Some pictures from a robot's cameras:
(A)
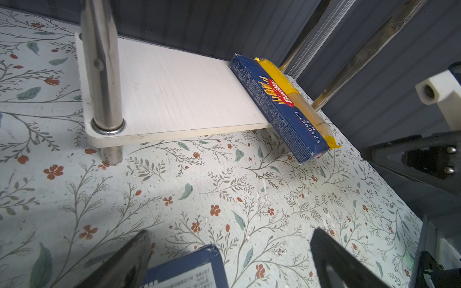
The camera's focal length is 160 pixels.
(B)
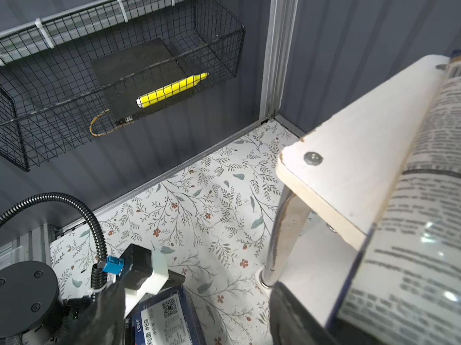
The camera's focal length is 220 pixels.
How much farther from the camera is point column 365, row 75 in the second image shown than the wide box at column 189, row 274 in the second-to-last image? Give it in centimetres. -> 36.6 centimetres
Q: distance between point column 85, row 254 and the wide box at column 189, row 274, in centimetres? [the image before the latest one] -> ~11.6 centimetres
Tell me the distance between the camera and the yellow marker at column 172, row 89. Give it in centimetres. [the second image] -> ~32.5 centimetres
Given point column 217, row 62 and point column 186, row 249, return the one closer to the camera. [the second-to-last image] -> Point column 186, row 249
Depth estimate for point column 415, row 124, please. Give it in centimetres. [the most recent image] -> ~18.1 centimetres
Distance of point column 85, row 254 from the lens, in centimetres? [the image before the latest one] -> ~16.0 centimetres
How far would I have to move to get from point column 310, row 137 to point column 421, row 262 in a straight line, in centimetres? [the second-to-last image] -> ~43.0 centimetres
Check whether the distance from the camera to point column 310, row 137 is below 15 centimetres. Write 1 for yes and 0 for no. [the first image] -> 0
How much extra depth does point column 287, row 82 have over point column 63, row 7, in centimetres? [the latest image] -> ~36.9 centimetres
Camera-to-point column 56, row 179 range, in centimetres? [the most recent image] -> ~46.1 centimetres
